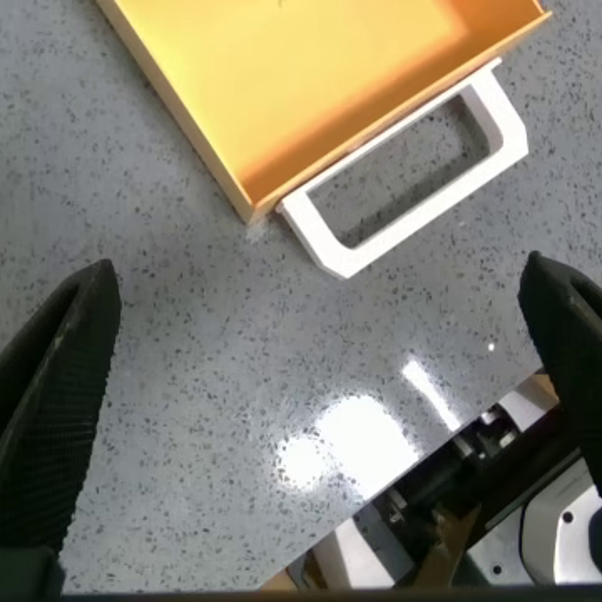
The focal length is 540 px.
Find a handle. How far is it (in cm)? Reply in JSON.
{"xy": [341, 260], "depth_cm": 30.3}
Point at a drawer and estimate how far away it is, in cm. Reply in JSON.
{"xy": [290, 77], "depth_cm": 33.5}
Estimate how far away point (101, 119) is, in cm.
32.2
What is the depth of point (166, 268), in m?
0.322
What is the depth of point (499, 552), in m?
0.379
